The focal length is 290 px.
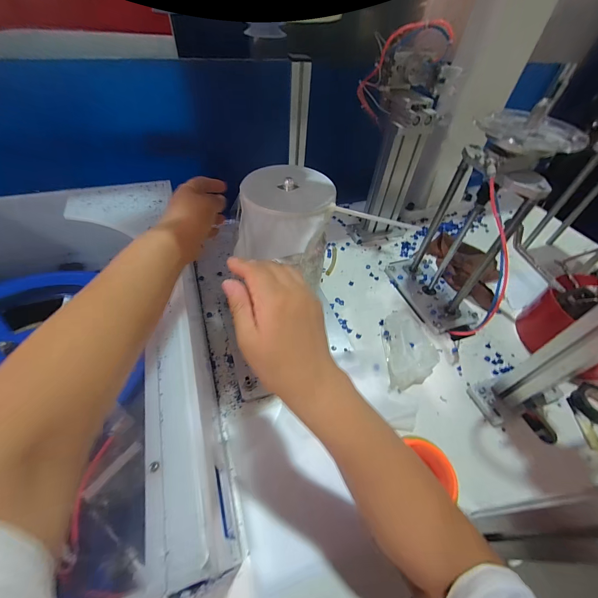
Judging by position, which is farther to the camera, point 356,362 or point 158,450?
point 356,362

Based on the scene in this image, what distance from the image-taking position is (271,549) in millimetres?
341

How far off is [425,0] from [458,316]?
1.699m

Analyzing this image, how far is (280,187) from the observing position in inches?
12.96

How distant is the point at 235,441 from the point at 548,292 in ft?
2.004

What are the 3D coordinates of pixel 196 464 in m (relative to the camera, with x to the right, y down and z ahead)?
(-0.085, 0.136, 0.235)

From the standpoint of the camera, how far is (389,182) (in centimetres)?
65.4

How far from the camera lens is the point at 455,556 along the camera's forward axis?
0.222m

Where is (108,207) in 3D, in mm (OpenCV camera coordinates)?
(-303, -146, 456)

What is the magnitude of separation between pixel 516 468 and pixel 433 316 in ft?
0.895

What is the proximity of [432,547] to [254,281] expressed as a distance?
0.246 m

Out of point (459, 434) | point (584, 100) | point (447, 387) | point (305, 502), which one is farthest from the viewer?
point (584, 100)

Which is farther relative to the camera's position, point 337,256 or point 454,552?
point 337,256

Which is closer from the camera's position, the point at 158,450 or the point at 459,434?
the point at 158,450

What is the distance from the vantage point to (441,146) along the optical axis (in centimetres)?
70.5

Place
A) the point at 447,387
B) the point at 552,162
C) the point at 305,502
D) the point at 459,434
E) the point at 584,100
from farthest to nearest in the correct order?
the point at 552,162, the point at 584,100, the point at 447,387, the point at 459,434, the point at 305,502

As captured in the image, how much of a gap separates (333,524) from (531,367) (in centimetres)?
35.2

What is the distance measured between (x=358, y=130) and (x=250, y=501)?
44.74 inches

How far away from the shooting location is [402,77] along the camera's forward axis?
54.3 centimetres

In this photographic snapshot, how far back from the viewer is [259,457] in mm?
400

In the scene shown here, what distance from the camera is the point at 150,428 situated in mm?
250

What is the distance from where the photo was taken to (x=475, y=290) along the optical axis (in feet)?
2.074

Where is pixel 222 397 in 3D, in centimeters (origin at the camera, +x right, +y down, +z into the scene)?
(-12.4, 15.8, 46.1)
